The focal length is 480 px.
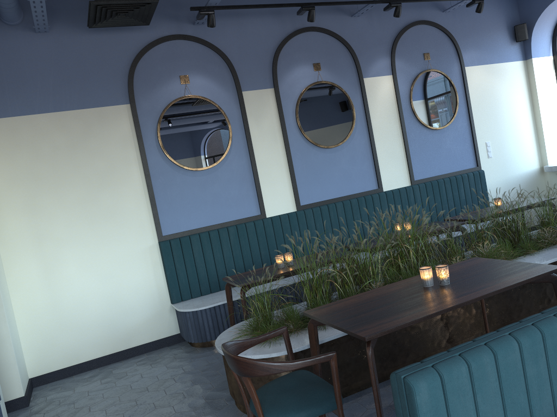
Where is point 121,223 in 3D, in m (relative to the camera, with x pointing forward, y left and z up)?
(5.16, 1.68, -0.17)

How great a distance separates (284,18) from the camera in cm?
594

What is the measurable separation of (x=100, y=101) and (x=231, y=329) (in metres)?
2.86

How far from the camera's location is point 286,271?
14.2ft

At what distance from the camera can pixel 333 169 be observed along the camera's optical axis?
6185mm

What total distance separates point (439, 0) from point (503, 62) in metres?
1.83

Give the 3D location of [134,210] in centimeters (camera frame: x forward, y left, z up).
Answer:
(521, 156, -3)

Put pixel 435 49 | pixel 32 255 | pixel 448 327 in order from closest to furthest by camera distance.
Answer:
pixel 448 327, pixel 32 255, pixel 435 49

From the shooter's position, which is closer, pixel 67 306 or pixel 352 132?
pixel 67 306

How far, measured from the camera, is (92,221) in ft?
16.6

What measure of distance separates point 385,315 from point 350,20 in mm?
4804

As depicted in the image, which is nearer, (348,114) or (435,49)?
(348,114)

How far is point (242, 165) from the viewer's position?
5.70 meters

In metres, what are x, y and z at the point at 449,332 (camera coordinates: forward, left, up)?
(3.73, -1.32, -0.96)

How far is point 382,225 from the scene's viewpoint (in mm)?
6371

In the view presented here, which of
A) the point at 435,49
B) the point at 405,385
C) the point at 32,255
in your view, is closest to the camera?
the point at 405,385

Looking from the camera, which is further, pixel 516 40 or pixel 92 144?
pixel 516 40

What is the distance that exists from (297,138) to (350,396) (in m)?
3.42

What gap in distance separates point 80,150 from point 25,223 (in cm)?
91

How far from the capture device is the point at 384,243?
14.5 feet

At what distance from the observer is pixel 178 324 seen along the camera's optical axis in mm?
5378

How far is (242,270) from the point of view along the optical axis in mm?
5599

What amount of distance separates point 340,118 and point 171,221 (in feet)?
8.32
